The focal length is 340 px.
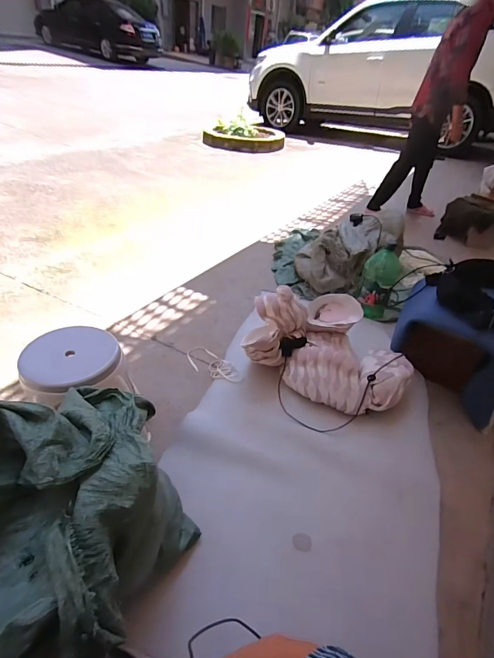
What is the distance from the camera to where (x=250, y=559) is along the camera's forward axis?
87.4 centimetres

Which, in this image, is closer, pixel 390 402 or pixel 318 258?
pixel 390 402

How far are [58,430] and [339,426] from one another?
2.792ft

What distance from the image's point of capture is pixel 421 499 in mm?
929

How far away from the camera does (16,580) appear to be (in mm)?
471

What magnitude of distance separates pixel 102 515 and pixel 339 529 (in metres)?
0.70

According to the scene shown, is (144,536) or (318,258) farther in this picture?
(318,258)

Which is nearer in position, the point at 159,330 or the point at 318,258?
the point at 159,330

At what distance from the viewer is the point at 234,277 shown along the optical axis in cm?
202.7

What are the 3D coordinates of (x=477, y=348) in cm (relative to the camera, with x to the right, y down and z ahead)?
(77.9, 7.5, 117.4)

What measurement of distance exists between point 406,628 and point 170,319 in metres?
1.39

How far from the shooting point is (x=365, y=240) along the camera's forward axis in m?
1.94

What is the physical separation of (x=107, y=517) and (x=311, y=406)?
0.80 m

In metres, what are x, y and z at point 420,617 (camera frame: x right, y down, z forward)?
(0.432, 0.715, 0.755)

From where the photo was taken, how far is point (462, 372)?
123.5cm

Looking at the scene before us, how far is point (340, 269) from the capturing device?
183.4 centimetres

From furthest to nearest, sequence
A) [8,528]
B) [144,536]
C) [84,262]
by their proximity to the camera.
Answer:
1. [84,262]
2. [144,536]
3. [8,528]

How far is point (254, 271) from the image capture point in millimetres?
2101

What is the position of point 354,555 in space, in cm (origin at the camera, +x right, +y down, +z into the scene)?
(30.4, 63.6, 88.1)

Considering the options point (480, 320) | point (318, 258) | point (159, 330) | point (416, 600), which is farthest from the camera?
point (318, 258)

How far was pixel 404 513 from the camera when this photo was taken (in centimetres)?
90.0

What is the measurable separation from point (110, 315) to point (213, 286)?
561 mm

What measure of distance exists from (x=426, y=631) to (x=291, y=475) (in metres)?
0.49
